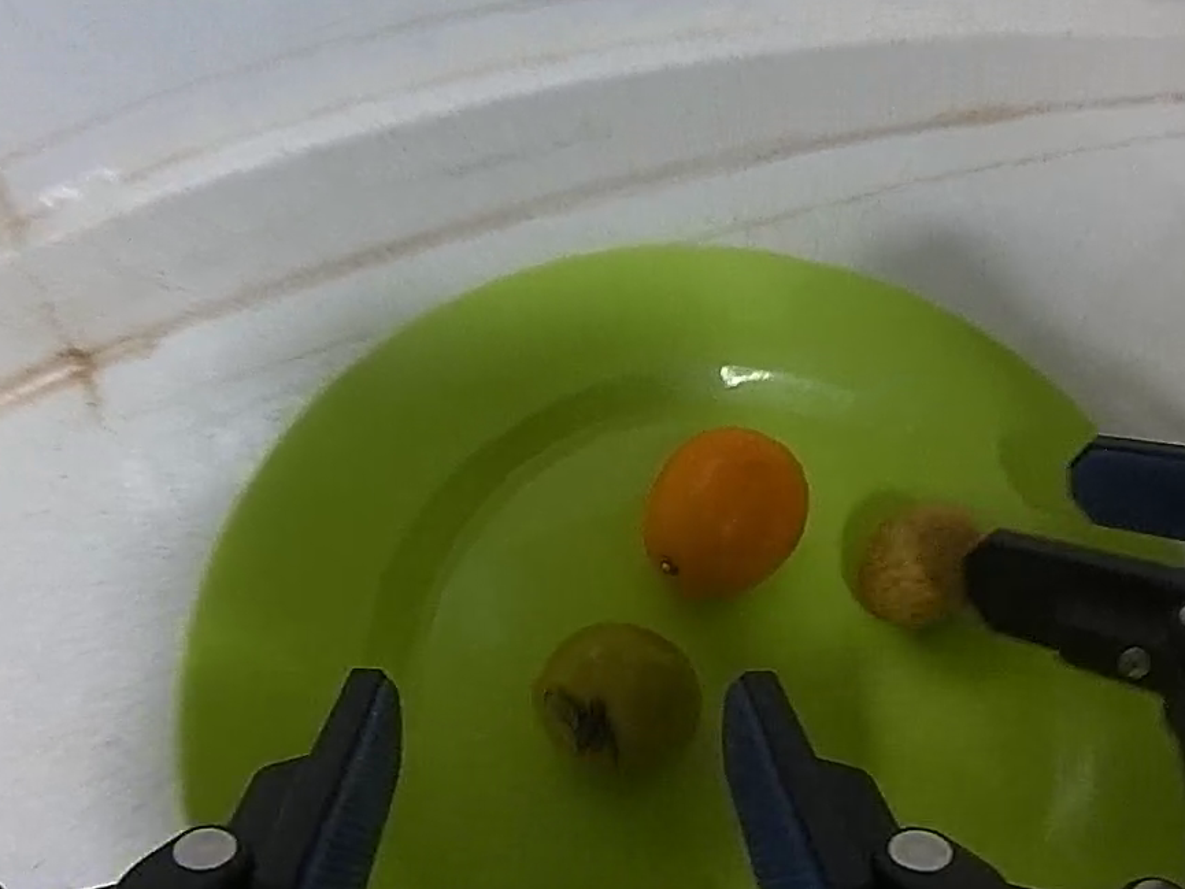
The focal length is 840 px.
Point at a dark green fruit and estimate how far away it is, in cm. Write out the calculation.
Location: (615, 692)
Edges: (548, 660), (695, 734)
Size in pixels = √((695 − 548)² + (734 − 660)²) = 165 px
Real size ≈ 2.8 cm
Depth = focal length × real size / size in pixels = 840 × 2.8 / 165 = 14.3 cm
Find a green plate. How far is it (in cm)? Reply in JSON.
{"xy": [326, 588], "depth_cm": 15.5}
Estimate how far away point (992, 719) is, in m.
0.152
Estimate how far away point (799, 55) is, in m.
0.232
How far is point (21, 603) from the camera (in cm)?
16.7
